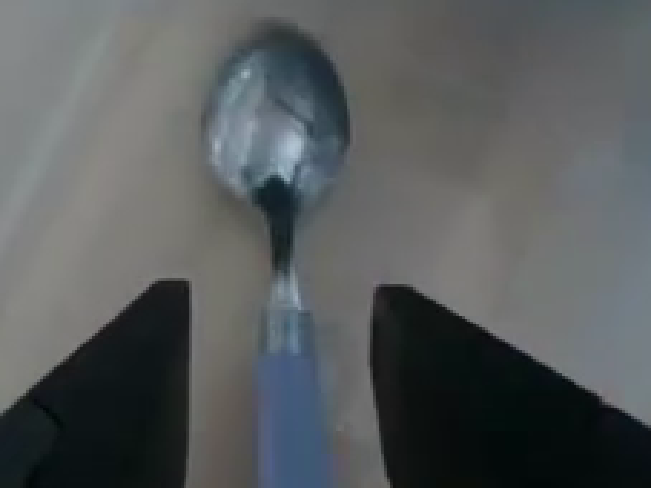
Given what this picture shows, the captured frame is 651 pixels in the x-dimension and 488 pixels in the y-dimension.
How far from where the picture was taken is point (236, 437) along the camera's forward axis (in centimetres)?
20.9

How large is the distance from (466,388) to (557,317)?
0.145 m

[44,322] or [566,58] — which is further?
[566,58]

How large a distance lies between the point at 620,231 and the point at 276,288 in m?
0.082

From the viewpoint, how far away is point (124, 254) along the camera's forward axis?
21.5 cm

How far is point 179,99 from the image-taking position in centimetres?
22.5

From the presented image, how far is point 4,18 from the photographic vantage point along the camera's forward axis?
227mm

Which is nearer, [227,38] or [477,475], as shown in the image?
[477,475]

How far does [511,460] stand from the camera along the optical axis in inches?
2.90

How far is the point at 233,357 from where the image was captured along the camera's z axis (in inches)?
8.37

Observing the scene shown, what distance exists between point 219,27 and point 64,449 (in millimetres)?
179

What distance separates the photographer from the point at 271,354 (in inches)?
8.32

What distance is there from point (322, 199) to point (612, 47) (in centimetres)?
8.2

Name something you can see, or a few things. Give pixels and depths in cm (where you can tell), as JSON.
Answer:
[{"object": "silver spoon", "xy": [279, 150], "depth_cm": 21.8}, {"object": "clear tub", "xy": [10, 228]}]

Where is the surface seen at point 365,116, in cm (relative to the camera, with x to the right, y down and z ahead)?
(0.9, -3.1, 22.7)

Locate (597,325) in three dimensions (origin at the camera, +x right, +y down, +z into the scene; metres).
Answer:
(0.061, 0.018, 0.221)

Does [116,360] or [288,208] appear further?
[288,208]

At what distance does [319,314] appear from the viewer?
0.710ft
